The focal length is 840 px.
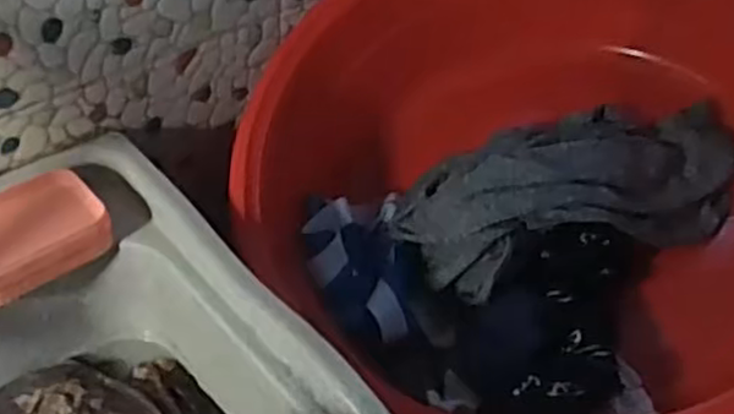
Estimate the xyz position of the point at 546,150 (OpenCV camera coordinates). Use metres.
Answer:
(0.160, -0.051, 0.757)

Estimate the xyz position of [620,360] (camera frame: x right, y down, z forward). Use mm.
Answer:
(213, 129, 713)

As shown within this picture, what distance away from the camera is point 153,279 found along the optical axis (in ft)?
2.291

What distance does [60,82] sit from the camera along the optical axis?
69.2 cm

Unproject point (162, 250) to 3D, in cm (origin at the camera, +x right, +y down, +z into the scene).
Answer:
(-16.9, 3.6, 68.3)

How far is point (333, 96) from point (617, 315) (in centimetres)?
32.2

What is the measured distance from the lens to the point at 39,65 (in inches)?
26.37

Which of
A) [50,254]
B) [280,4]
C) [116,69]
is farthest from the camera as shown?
[280,4]

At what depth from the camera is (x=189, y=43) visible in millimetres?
760

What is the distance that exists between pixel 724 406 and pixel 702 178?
11.16 inches

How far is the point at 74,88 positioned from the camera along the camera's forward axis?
70.5 cm

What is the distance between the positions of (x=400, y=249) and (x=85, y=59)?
32.4 centimetres

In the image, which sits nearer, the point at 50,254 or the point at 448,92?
the point at 50,254

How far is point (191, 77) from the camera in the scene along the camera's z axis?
786mm

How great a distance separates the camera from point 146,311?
725 millimetres

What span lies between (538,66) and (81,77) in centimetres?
42.5

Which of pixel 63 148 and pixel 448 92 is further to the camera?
pixel 448 92

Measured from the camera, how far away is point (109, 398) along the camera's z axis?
0.709 meters

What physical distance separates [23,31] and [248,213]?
0.231m

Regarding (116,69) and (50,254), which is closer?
(50,254)

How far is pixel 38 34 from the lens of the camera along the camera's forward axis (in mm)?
654

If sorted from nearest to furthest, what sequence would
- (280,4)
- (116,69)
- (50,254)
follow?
(50,254)
(116,69)
(280,4)

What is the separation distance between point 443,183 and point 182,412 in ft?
1.015
